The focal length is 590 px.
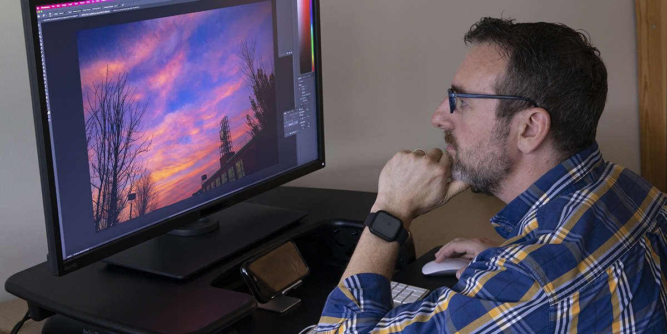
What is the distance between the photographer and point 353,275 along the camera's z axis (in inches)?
35.9

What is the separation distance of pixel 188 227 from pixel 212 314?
1.05 feet

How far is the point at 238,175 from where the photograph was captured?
1192mm

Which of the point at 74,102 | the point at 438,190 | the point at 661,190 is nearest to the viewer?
the point at 74,102

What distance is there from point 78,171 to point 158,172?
0.49 ft

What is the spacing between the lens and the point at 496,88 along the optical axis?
37.6 inches

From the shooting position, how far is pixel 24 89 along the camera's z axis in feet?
3.78

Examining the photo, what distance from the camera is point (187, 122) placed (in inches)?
41.6

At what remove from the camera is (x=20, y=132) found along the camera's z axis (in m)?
1.16

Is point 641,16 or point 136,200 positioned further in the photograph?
point 641,16

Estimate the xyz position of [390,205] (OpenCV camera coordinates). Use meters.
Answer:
(0.10, 0.07, 1.04)

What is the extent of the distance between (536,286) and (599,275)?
0.32 ft

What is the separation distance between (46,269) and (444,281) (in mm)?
744

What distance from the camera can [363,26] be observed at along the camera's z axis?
171 centimetres

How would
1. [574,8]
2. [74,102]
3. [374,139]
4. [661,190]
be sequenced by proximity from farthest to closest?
1. [661,190]
2. [574,8]
3. [374,139]
4. [74,102]

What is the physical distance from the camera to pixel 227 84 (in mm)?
1133

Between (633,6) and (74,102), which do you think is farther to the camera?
(633,6)

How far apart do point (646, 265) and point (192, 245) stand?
0.77m

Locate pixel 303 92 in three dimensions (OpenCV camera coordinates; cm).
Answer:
(-7, -17, 133)

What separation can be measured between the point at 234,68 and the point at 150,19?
0.21 m

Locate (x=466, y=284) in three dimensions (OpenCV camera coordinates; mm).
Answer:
(181, 159, 796)

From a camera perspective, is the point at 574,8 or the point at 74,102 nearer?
the point at 74,102

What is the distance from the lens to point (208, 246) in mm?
1115
